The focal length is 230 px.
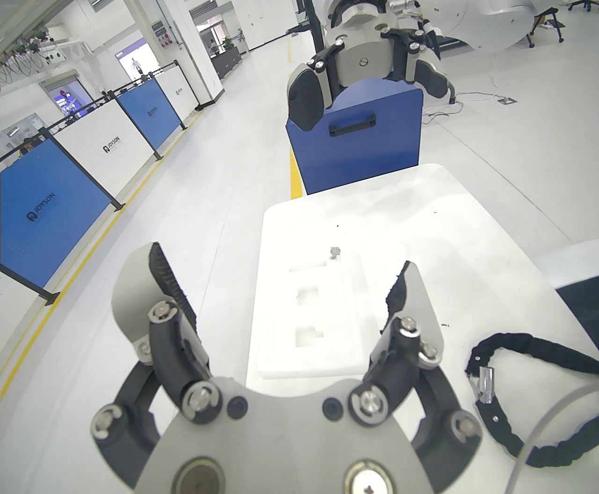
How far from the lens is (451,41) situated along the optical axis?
9.769 feet

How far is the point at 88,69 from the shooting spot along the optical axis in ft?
15.327

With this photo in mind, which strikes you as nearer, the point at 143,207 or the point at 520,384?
the point at 520,384

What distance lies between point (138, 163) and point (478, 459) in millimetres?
4592

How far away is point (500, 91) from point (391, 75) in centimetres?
303.6

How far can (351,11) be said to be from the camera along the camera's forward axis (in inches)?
8.22

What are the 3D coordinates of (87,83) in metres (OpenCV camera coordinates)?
(-4.580, -3.851, 4.675)

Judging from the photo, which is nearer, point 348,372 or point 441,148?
point 348,372

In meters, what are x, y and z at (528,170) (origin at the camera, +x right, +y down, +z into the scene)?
(1.565, -0.519, 1.328)

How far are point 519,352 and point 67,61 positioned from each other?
787.4 centimetres

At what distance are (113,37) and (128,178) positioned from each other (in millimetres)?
4290

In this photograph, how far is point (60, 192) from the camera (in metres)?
2.473

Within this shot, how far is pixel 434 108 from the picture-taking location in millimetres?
2153

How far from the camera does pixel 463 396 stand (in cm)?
31.8

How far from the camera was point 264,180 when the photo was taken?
7.358ft

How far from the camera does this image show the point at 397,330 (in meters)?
0.080

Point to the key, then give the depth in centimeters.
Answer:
[336,252], 54.5 centimeters

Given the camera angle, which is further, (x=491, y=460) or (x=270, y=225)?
(x=270, y=225)
